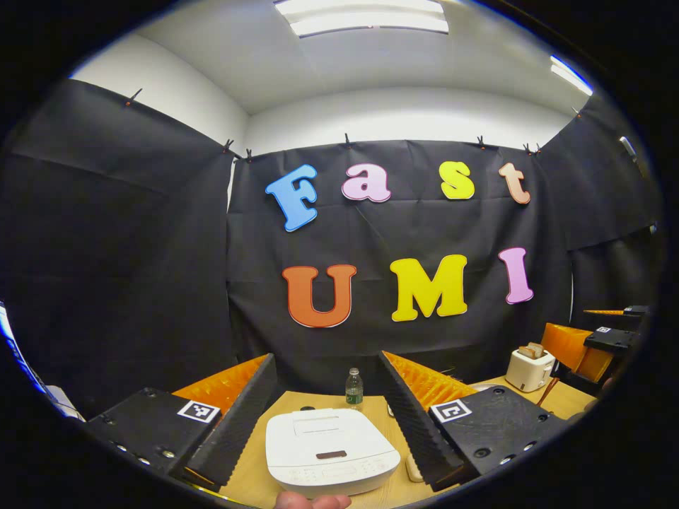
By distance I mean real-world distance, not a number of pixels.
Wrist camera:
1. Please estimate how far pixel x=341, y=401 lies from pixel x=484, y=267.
approx 82.7 cm
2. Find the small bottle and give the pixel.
x=353, y=388
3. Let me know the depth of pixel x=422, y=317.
About 85.4 cm from the camera.
